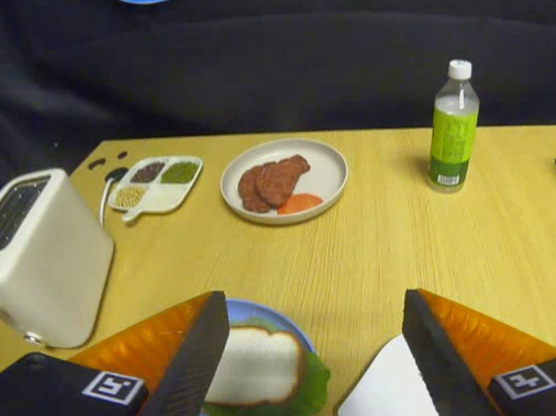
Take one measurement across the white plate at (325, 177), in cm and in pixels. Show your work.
Physical size ≈ 20.0 cm
Opposite edges: (221, 181), (345, 181)
Size in the image = 345 - 221 = 124 px
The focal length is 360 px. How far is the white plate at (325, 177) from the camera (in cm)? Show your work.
Depth = focal length * physical size / size in the image = 360 * 20.0 / 124 = 58.1 cm
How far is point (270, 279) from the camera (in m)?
0.407
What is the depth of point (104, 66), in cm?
68.9
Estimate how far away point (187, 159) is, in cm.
64.5
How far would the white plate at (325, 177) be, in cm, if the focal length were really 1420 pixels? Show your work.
Depth = focal length * physical size / size in the image = 1420 * 20.0 / 124 = 229.0 cm
